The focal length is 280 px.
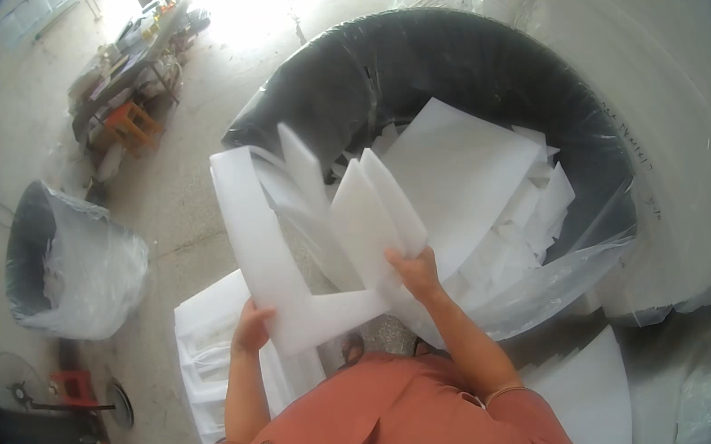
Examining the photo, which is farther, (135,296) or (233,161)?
(135,296)

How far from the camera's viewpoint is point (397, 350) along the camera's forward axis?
129.0 centimetres

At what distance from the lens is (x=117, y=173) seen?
6.678 ft

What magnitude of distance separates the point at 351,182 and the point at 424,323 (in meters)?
0.39

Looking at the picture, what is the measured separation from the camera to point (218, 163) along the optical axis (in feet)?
1.96

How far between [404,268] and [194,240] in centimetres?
176.0

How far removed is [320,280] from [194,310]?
69.8cm

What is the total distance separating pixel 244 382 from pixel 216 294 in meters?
0.90

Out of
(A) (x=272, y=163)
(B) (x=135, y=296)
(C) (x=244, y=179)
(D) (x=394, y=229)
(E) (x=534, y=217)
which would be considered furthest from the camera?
(B) (x=135, y=296)

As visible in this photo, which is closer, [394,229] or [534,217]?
[394,229]

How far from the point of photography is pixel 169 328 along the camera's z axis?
143.5 cm

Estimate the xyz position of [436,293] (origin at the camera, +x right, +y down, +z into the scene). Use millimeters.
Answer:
(132, 117, 426)

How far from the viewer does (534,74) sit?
2.327 ft

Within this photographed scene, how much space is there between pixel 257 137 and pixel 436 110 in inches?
26.80

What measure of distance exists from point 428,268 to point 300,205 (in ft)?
1.07

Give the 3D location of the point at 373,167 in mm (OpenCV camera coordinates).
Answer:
(32, -96, 483)

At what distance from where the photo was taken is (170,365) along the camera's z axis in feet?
4.24

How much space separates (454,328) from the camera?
0.41m

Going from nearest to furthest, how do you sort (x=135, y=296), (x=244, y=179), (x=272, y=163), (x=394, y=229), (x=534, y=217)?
(x=394, y=229) < (x=244, y=179) < (x=272, y=163) < (x=534, y=217) < (x=135, y=296)

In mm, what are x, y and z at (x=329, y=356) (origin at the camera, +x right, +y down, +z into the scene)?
(-138, 702, 1320)

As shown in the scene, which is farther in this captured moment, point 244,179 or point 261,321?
point 244,179

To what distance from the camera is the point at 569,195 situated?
0.72 m

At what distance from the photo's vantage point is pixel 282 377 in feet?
2.63
